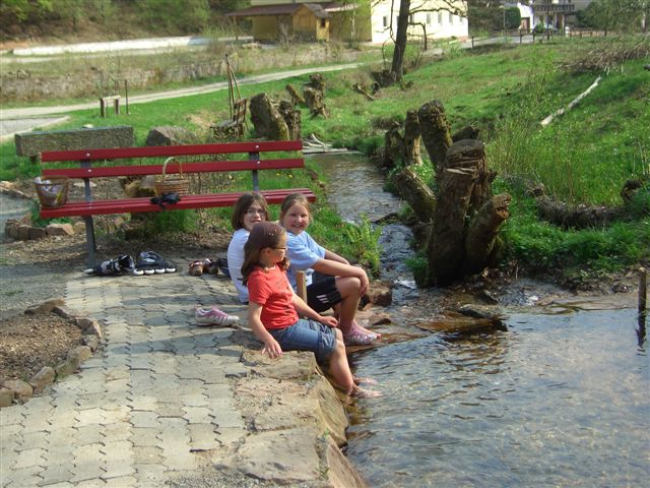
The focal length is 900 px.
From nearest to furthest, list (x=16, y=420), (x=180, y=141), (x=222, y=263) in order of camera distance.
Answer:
(x=16, y=420) → (x=222, y=263) → (x=180, y=141)

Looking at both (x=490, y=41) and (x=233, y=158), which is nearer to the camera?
(x=233, y=158)

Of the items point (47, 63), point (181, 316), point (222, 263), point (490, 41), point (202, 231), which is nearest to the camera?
point (181, 316)

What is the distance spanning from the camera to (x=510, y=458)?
5.72 meters

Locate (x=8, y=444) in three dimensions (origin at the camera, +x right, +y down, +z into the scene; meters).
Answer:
(-1.81, 1.14, 5.11)

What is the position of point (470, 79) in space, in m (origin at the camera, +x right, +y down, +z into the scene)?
(5.42, -6.10, 33.31)

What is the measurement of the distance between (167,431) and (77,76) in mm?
35337

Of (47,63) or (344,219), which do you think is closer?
(344,219)

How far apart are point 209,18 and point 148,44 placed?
13257 millimetres

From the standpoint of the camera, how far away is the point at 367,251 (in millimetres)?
10914

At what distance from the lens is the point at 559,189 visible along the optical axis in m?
12.1

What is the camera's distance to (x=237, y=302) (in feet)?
26.5

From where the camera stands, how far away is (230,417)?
5402mm

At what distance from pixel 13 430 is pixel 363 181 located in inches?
514

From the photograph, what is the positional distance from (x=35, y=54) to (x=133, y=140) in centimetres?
4505

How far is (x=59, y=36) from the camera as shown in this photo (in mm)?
71500

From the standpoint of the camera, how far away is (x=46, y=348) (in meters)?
6.56

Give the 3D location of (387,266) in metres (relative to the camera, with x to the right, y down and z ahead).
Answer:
(0.78, 0.29, 11.20)

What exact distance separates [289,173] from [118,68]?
1005 inches

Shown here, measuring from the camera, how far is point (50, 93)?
1432 inches

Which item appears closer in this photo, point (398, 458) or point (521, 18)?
point (398, 458)

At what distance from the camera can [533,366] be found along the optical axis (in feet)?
24.1

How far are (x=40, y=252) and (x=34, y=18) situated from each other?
6744 centimetres
